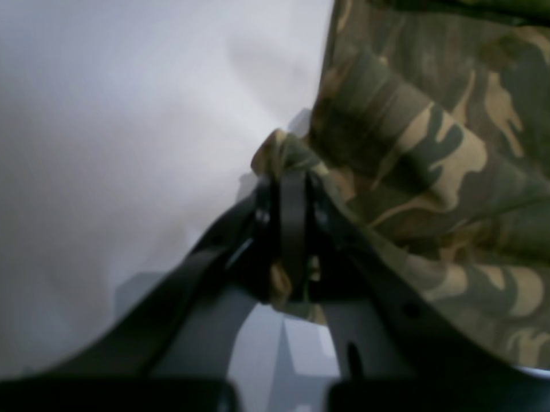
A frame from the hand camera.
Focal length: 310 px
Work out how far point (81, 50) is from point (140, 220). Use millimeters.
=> My estimate is 105 millimeters.
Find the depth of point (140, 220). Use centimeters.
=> About 15.9 centimeters from the camera.
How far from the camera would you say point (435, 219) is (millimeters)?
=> I'd say 140 millimeters.
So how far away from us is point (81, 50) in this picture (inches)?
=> Somewhere near 7.0 inches.
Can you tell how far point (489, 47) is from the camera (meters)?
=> The camera is 0.156 meters from point (489, 47).
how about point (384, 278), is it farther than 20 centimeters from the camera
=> no
